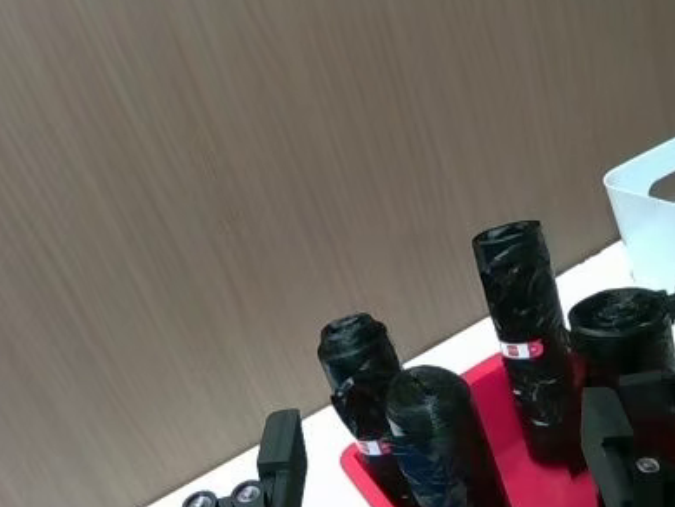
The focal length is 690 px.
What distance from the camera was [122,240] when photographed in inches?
21.17

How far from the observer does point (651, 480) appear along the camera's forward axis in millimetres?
154

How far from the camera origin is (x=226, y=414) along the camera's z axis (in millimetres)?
605

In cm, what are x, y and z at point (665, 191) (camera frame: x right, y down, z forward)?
(35.6, -6.6, 70.7)

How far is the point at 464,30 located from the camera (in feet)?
1.921

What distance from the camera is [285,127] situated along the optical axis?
1.824 feet

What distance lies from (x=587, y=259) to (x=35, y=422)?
1.714 feet

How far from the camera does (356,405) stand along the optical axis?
1.283ft

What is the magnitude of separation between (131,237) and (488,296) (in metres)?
0.277

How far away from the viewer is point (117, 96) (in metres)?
0.509

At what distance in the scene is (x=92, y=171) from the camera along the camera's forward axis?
518 mm

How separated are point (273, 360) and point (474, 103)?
0.949 feet

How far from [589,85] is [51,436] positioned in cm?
56.2

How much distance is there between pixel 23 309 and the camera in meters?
0.527

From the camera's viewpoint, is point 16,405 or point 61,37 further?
point 16,405

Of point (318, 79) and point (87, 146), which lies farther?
point (318, 79)

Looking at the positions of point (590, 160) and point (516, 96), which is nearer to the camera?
point (516, 96)

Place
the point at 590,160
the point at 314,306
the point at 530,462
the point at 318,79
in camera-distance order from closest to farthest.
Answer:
1. the point at 530,462
2. the point at 318,79
3. the point at 314,306
4. the point at 590,160

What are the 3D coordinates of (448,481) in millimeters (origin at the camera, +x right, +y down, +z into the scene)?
(51, 103, 314)

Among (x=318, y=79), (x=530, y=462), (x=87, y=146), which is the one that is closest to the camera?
(x=530, y=462)

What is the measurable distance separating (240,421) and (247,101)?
0.890 feet

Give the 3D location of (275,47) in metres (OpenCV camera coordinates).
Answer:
(-0.049, -0.162, 0.536)

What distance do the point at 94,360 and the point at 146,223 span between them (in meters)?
0.113
